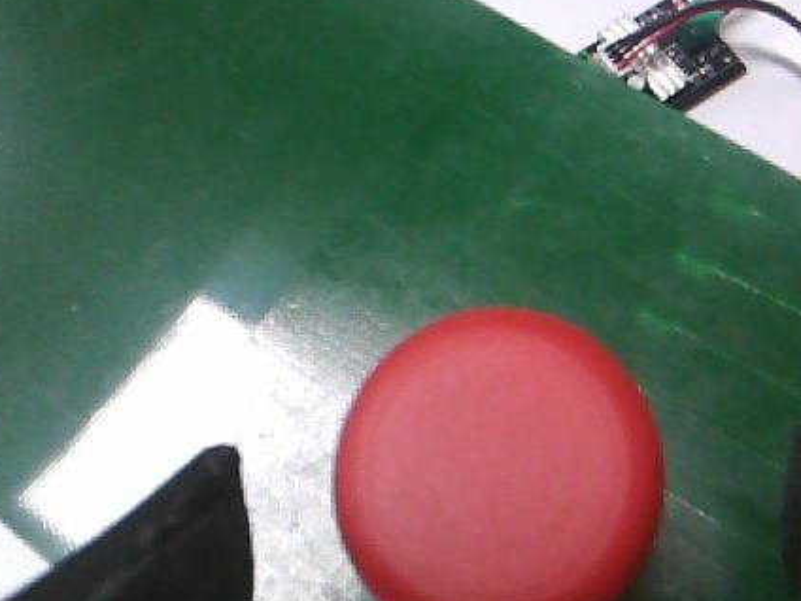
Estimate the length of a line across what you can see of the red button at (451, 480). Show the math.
Real span ≈ 3.9 cm
Opposite edges: (337, 480), (662, 480)
Span in the image = 662 - 337 = 325 px
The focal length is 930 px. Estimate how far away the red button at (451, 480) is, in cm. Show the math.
Depth = focal length * real span / span in the image = 930 * 3.9 / 325 = 11.2 cm
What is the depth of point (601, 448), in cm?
11.1
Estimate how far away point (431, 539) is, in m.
0.107
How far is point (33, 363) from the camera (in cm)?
19.0
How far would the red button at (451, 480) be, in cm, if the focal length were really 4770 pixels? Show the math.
Depth = focal length * real span / span in the image = 4770 * 3.9 / 325 = 57.2 cm
